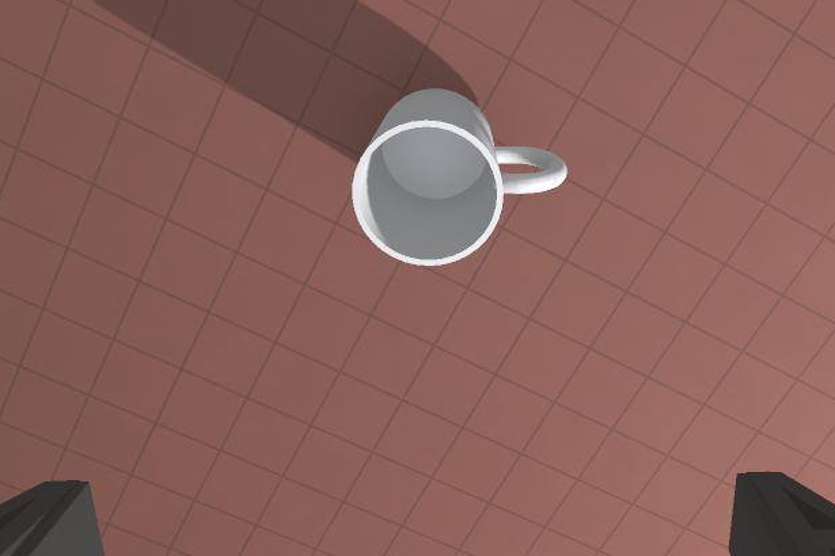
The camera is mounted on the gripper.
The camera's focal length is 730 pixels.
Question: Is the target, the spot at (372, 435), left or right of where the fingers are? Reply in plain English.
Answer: Left, I think.

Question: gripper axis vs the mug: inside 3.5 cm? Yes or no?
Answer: No.

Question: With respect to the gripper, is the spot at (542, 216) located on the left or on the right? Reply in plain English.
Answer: Right, that's it.

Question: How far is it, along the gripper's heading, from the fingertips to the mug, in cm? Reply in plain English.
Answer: About 36.0 cm along the axis.

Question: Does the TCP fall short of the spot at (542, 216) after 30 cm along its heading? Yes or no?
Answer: Yes.

